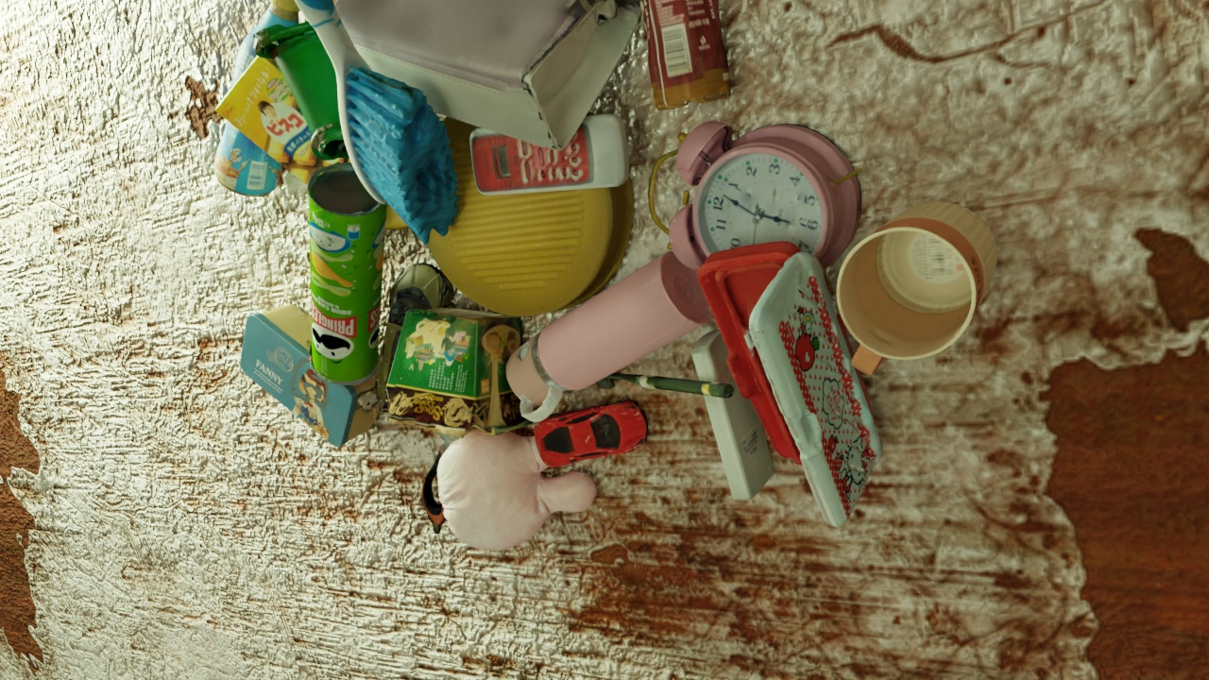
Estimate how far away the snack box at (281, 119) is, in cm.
82.3
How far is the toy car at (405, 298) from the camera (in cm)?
87.4
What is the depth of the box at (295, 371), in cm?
96.8
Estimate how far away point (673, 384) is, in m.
0.711
